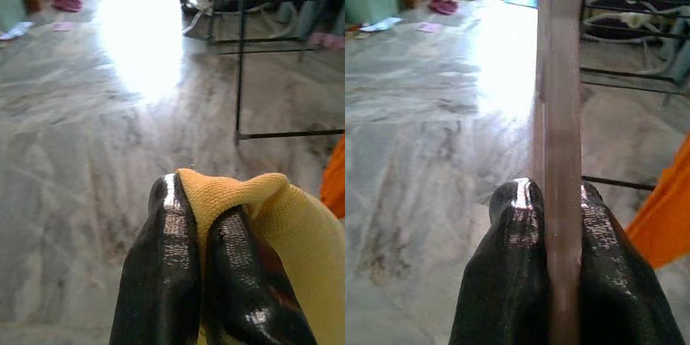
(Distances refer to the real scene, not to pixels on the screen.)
Q: distance the spot at pixel (x=567, y=280) and the spot at pixel (x=450, y=223)
Roughly is fine. Don't use digits.
A: ninety-eight centimetres
Q: State how much farther from the camera the spot at pixel (x=450, y=223) is than the spot at pixel (x=574, y=199). Roughly is fine. Don't use digits.
A: ninety-four centimetres
Q: How far does the spot at pixel (x=452, y=143) sit from the spot at pixel (x=405, y=250)? Roughly is fine. Don't use digits.
A: forty-seven centimetres
Q: Depth-wise, which is further back, the spot at pixel (x=567, y=280) or the spot at pixel (x=427, y=303)?
A: the spot at pixel (x=427, y=303)
Q: In this picture, how far from the camera is the spot at pixel (x=553, y=263)? Roughly is fine. Don't use digits.
A: six centimetres
Q: How far away does the spot at pixel (x=405, y=250) sit from the point where this was shot? Roughly is fine. Don't use digits.
A: ninety-four centimetres
Q: At what distance from the camera does the spot at pixel (x=452, y=143) appear? Roughly is fine. Don't use digits.
A: one hundred twenty-seven centimetres
Q: Work out how far the spot at pixel (x=427, y=303) is from the spot at pixel (x=574, y=199). Roughly is fine. Don't use digits.
A: eighty-seven centimetres
